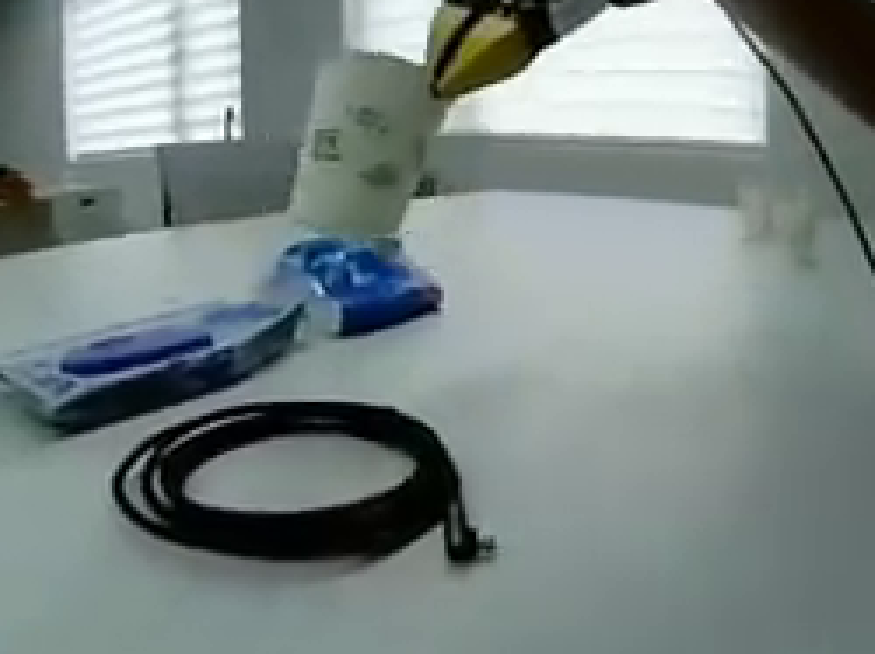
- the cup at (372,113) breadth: 5.7 centimeters
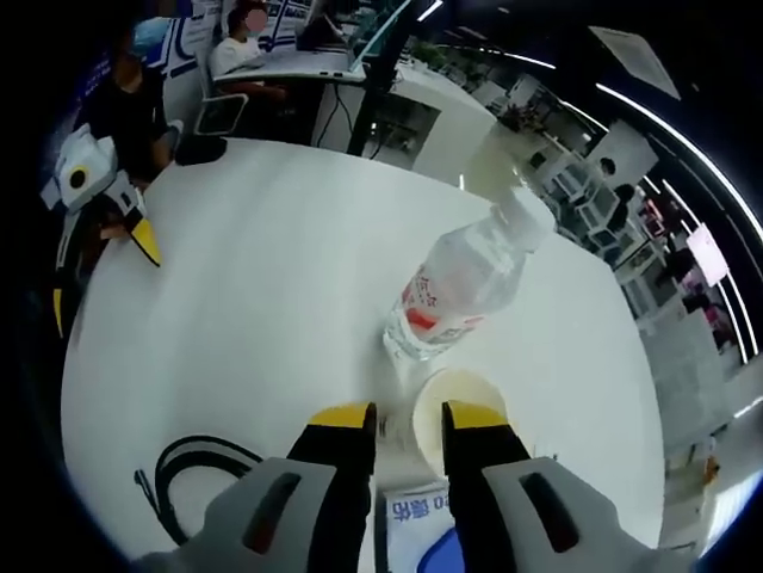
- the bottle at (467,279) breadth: 5.5 centimeters
